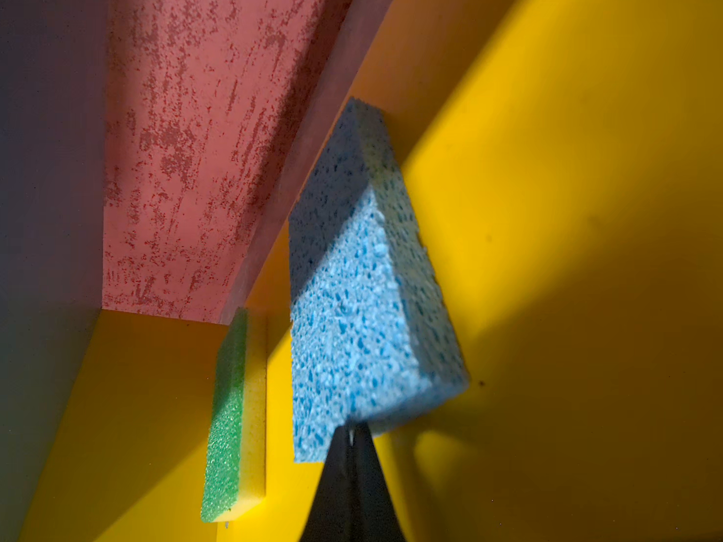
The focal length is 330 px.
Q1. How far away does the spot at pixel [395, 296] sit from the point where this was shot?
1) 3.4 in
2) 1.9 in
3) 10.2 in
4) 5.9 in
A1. 1)

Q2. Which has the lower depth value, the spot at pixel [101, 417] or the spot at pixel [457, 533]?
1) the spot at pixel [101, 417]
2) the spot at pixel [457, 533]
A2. 2)

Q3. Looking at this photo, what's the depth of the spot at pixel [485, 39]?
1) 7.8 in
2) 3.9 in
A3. 2)

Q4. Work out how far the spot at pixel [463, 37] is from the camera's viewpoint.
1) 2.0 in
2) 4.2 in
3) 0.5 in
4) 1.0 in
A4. 2)

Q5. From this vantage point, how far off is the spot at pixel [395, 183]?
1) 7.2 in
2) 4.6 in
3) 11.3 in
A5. 2)

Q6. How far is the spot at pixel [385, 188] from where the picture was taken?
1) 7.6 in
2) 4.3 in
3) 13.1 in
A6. 2)

